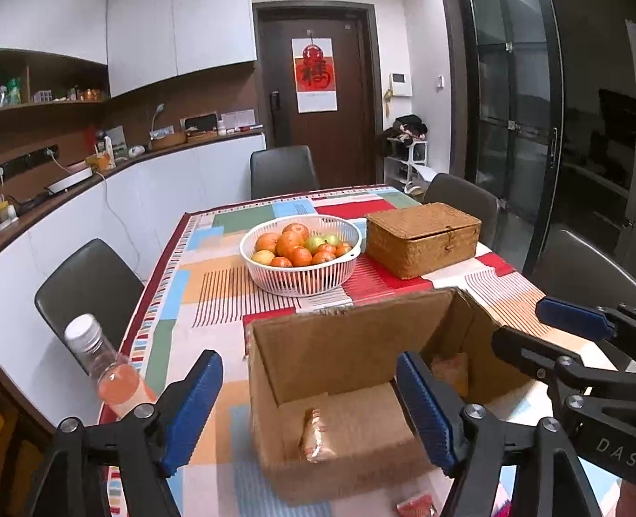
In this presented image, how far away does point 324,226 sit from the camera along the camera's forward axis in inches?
27.64

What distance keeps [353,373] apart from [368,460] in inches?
6.72

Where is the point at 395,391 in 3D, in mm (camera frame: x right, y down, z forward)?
(103, 172, 336)

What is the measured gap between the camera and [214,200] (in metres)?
1.856

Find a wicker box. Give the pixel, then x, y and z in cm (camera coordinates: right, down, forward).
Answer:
(424, 238), at (21.1, -4.1, 53.9)

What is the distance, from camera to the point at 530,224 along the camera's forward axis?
1.326 meters

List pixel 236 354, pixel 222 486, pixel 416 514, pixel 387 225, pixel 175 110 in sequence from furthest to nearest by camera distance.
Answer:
pixel 175 110 > pixel 387 225 > pixel 236 354 > pixel 222 486 > pixel 416 514

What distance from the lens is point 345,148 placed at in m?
2.384

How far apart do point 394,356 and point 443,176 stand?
835 millimetres

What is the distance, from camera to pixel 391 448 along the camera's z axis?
14.8 centimetres

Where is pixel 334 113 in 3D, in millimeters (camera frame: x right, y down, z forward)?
(148, -1232, 2212)

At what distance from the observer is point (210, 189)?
1.813 metres

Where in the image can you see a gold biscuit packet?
(315, 435)

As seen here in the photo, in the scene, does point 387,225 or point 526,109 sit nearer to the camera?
point 387,225

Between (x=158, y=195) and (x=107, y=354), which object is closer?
(x=107, y=354)

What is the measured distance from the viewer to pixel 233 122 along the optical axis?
1855mm

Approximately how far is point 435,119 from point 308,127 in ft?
3.370

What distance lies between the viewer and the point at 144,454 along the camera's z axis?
0.181ft

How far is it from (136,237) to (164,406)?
1772 mm

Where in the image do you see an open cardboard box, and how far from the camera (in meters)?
[350,336], 0.288 meters
